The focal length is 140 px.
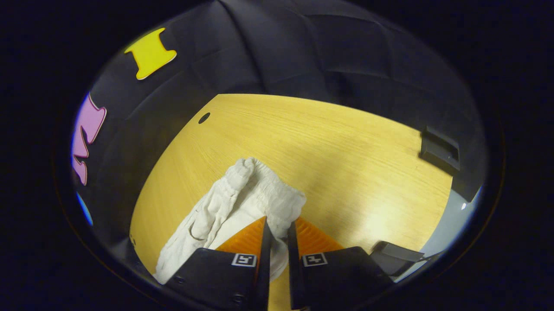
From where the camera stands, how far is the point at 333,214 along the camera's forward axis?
0.138 m

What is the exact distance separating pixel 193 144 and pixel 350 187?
39.5 cm

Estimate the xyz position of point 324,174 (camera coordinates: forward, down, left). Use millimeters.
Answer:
(170, 23, -60)

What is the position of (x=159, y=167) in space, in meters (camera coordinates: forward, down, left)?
(0.367, 0.036, 0.430)

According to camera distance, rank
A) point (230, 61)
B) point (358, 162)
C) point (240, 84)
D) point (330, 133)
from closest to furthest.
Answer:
1. point (358, 162)
2. point (330, 133)
3. point (230, 61)
4. point (240, 84)

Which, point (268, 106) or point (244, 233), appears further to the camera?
point (268, 106)

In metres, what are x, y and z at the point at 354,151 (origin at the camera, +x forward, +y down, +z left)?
(0.171, -0.012, -0.106)

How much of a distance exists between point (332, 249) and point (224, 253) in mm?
71

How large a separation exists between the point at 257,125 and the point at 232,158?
9.6 cm

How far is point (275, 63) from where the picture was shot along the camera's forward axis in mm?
519

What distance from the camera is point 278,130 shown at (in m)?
0.249

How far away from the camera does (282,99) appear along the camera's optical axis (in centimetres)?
31.4

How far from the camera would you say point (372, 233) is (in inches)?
4.15

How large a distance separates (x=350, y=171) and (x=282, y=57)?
65.5cm

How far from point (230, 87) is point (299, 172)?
0.536 metres

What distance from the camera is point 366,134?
0.581 ft

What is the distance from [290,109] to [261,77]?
0.481 m

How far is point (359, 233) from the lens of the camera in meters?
0.113

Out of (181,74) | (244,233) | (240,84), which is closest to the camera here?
(244,233)

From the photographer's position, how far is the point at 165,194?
27.6 cm

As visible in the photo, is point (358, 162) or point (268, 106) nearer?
point (358, 162)

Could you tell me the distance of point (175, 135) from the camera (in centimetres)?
40.5

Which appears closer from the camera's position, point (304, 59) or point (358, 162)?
point (358, 162)
